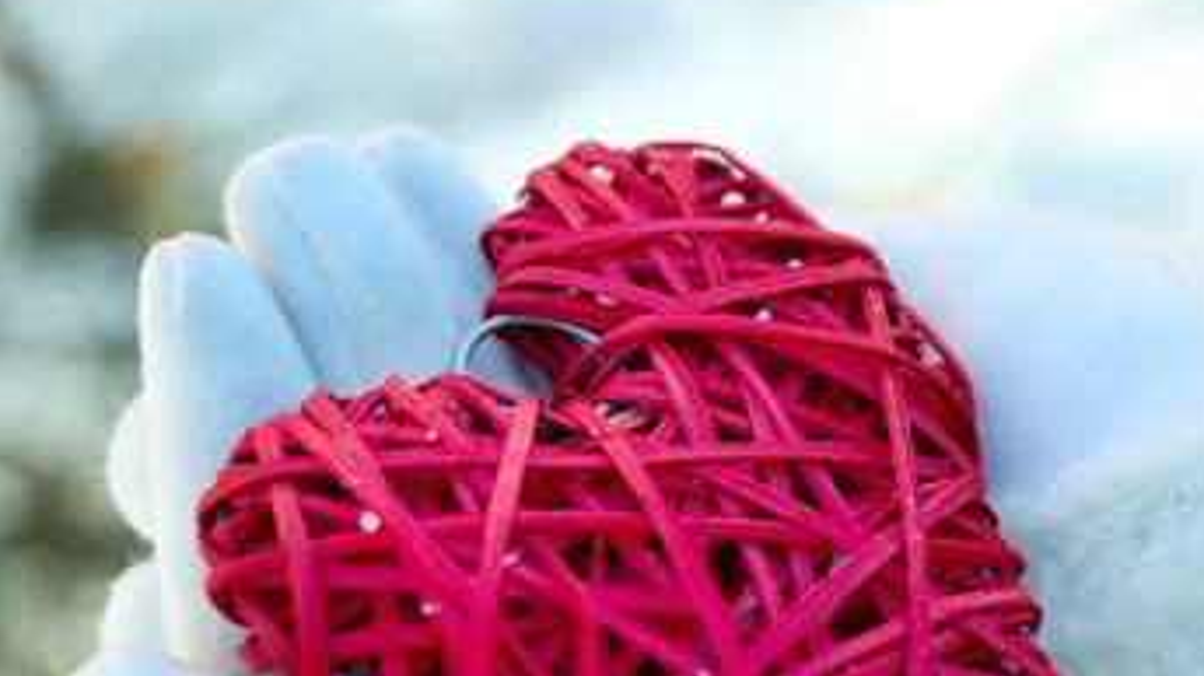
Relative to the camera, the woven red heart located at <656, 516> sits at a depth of 42 centimetres.
